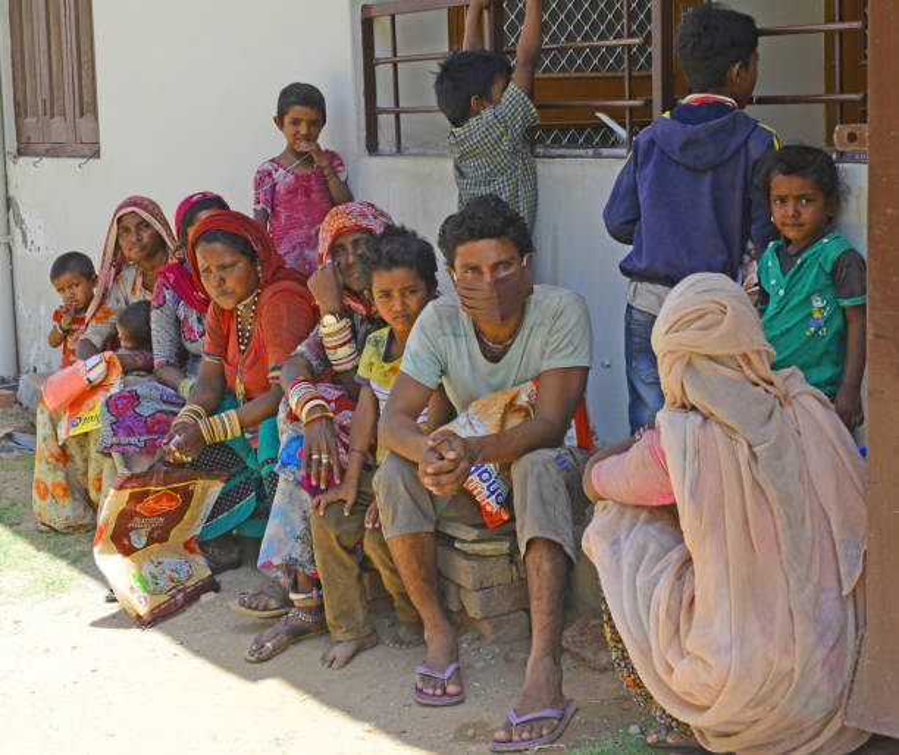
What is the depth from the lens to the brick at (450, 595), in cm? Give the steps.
Edge pixels: (447, 579), (454, 612)
Actual size across the view ≈ 11.4 cm
Size in pixels = √((454 − 447)² + (612 − 579)²) = 34 px
Focal length ≈ 1270 px
Depth = focal length × actual size / size in pixels = 1270 × 11.4 / 34 = 425.8 cm
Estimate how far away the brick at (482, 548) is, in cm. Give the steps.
Edge pixels: (454, 547), (512, 547)
Actual size across the view ≈ 18.5 cm
Size in pixels = 512 − 454 = 58 px
Depth = focal length × actual size / size in pixels = 1270 × 18.5 / 58 = 405.1 cm
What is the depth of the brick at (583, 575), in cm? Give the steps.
Edge pixels: (580, 542), (575, 613)
Actual size across the view ≈ 22.9 cm
Size in pixels = √((580 − 575)² + (613 − 542)²) = 71 px
Depth = focal length × actual size / size in pixels = 1270 × 22.9 / 71 = 409.6 cm
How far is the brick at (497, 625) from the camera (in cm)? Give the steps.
Edge pixels: (475, 629), (529, 617)
Actual size across the view ≈ 18.1 cm
Size in pixels = √((529 − 475)² + (629 − 617)²) = 55 px
Depth = focal length × actual size / size in pixels = 1270 × 18.1 / 55 = 417.9 cm
